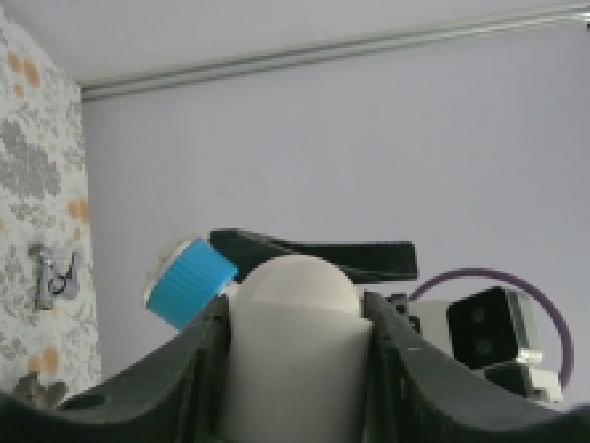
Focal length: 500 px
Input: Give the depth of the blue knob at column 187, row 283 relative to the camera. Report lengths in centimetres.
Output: 21.0 cm
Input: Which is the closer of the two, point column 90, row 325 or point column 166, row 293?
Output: point column 166, row 293
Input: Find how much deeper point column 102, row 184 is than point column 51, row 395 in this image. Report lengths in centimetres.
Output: 28.5 cm
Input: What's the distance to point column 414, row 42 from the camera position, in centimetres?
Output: 91.2 cm
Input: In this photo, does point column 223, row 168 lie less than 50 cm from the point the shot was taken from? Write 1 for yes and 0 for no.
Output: 0
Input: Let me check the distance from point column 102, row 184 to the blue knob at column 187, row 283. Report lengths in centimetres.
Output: 75.1 cm
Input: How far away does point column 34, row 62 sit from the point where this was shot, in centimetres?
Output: 73.7 cm
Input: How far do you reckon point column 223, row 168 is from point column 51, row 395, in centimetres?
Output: 45.5 cm
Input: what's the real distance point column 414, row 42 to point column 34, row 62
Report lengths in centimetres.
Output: 62.8 cm
